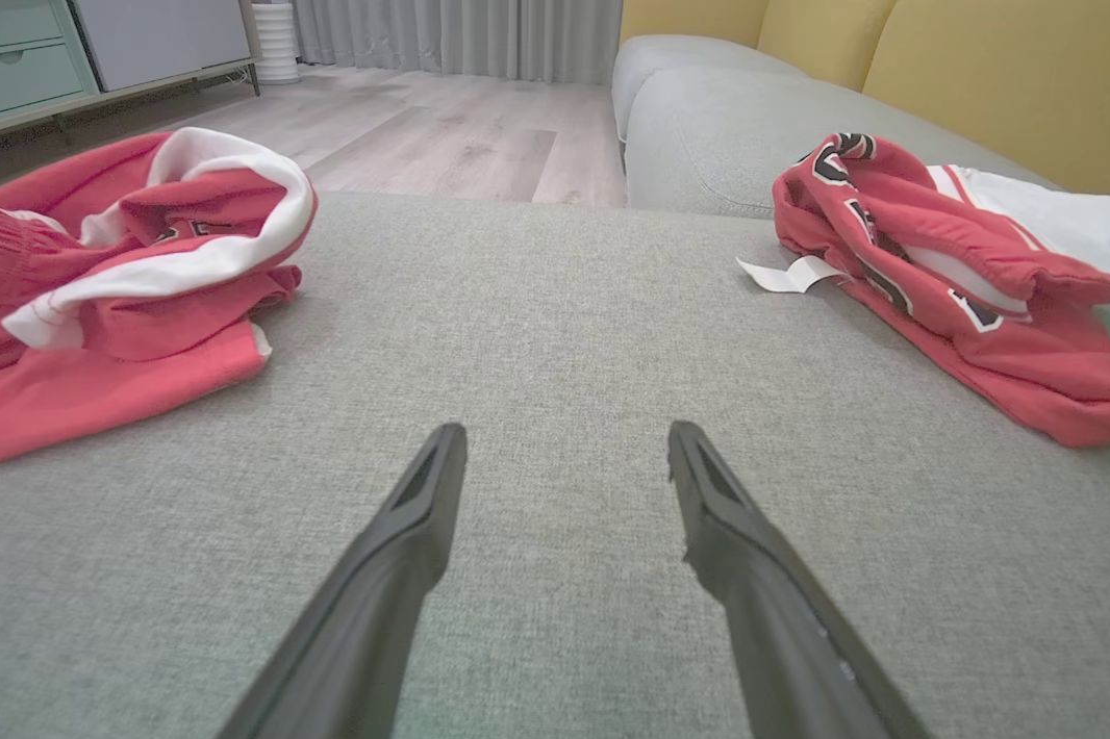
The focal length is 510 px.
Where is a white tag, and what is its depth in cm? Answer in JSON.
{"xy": [788, 282], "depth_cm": 27.2}
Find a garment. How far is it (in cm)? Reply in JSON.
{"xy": [85, 279], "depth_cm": 17.8}
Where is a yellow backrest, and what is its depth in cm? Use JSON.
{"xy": [1076, 81], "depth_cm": 70.9}
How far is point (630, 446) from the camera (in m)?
0.177
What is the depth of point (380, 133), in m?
1.945
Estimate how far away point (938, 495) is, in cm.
16.6
